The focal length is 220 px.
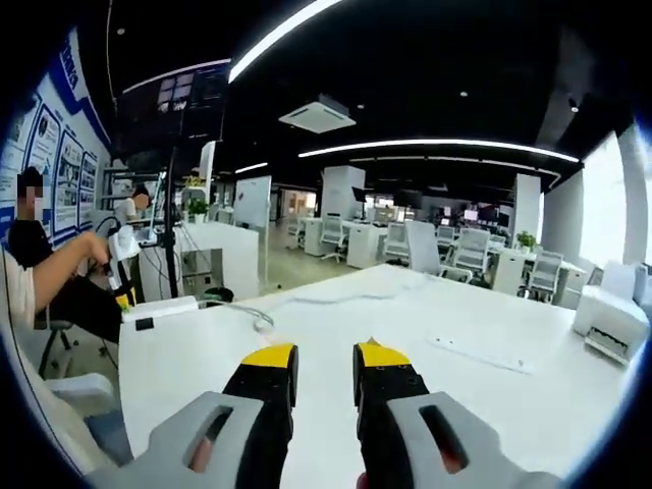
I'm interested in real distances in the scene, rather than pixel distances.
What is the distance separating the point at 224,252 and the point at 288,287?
1069mm

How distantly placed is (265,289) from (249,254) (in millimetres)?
663

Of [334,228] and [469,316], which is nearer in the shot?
[469,316]

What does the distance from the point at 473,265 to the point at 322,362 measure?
2811 millimetres

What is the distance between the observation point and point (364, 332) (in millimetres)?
466

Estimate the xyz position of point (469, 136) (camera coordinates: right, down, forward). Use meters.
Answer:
(2.612, -2.031, 2.859)

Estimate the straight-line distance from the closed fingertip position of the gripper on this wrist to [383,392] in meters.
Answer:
0.07

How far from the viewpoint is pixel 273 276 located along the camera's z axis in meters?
3.01

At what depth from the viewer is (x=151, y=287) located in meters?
1.36

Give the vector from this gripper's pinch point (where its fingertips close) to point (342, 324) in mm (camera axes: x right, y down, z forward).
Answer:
(31, 132, 371)

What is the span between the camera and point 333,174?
5032 millimetres

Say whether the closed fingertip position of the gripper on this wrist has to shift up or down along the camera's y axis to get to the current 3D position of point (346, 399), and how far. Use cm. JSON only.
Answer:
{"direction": "down", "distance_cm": 17.4}

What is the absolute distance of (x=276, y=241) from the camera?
5.01m

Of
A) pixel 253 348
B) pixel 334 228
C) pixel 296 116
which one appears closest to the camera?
pixel 253 348

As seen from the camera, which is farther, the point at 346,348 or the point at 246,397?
the point at 346,348

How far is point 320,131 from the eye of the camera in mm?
3491

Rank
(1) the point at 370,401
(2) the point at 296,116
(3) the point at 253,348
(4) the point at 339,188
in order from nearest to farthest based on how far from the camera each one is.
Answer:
1. (1) the point at 370,401
2. (3) the point at 253,348
3. (2) the point at 296,116
4. (4) the point at 339,188

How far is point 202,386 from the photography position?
9.41 inches

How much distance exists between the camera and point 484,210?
418.3 centimetres

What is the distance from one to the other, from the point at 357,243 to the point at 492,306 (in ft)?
10.30

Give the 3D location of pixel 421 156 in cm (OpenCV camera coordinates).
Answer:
(229.5, -218.6, 444.3)

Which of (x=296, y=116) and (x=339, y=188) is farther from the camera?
(x=339, y=188)

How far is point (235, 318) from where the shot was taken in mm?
471

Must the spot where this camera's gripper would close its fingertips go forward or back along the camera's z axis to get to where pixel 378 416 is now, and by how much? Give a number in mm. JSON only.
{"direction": "back", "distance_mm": 77}

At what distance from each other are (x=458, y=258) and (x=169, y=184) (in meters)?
3.09

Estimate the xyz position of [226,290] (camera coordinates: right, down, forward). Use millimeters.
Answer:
(-848, 372, 1686)

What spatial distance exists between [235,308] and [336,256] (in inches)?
145.75
